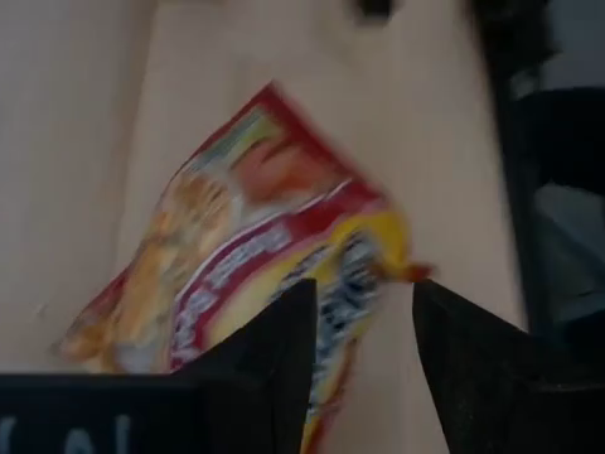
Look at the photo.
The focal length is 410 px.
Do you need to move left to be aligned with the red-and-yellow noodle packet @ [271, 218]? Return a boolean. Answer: true
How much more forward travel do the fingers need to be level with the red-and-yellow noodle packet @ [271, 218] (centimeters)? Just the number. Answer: 4.4
